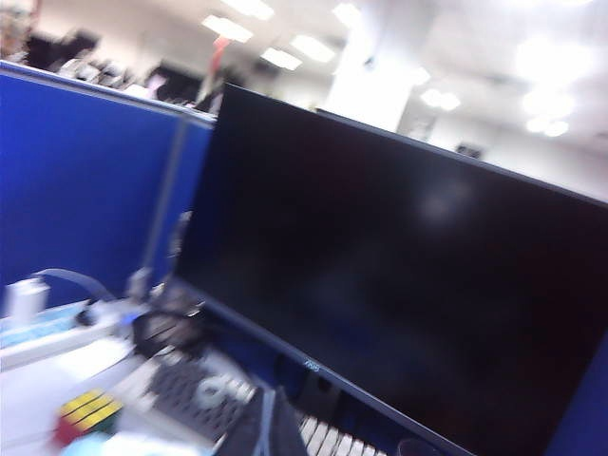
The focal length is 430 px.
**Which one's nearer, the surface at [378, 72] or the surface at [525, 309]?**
The surface at [525, 309]

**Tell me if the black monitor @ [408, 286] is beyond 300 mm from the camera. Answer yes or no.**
Yes

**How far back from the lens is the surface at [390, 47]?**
4214 mm

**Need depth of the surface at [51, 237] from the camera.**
802 mm

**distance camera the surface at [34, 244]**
778 mm

